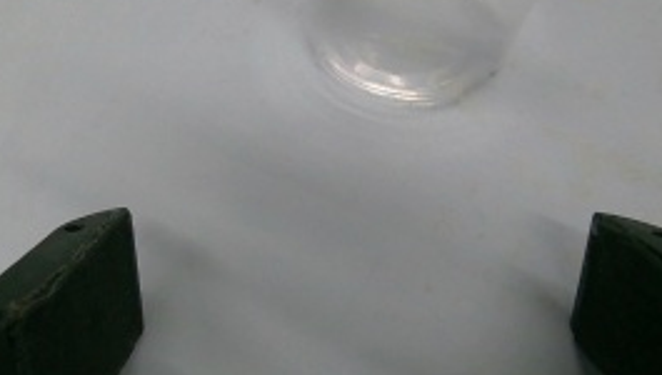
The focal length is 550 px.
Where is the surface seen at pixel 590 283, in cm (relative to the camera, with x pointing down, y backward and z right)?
(1.5, -8.6, 4.1)

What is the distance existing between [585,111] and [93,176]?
11.0 cm

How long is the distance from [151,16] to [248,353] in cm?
8.9

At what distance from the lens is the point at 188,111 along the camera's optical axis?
12.3 cm

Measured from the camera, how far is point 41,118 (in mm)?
120

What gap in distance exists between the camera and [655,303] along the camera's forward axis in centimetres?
7.3

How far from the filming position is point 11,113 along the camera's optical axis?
4.76 inches

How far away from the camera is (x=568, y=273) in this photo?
0.106 metres

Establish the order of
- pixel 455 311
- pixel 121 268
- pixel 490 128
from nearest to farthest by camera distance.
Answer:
pixel 121 268 → pixel 455 311 → pixel 490 128

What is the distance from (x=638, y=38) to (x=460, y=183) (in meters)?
0.065

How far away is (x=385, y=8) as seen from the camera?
0.464 ft

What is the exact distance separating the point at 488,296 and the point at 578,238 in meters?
0.023

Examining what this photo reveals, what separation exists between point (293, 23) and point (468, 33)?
0.142 ft

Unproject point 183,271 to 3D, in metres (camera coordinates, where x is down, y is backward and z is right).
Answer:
(0.016, -0.103, -0.029)

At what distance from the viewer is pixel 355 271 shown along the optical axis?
10.5 cm

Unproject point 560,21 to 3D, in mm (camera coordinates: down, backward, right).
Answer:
(-42, -142, 58)

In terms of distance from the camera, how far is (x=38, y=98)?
0.123 meters

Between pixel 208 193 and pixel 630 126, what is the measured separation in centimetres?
9.5

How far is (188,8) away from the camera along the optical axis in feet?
0.457

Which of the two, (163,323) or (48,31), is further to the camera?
(48,31)

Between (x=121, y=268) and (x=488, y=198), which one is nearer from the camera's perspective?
(x=121, y=268)

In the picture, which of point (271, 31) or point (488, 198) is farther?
point (271, 31)

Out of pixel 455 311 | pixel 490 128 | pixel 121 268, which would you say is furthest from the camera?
pixel 490 128
